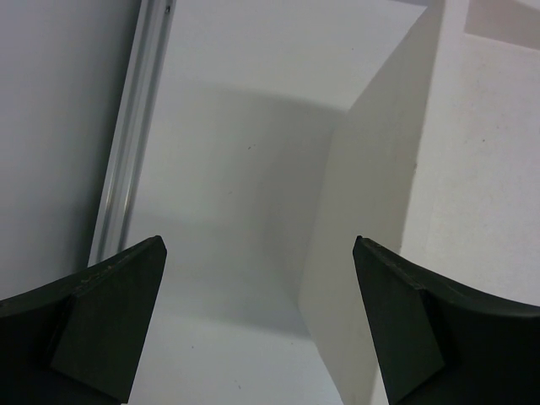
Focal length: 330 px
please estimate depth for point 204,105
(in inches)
17.8
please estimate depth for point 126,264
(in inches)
4.3
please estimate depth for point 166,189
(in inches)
17.4
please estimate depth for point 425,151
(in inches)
6.8
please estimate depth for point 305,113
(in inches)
18.0
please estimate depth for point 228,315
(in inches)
16.9
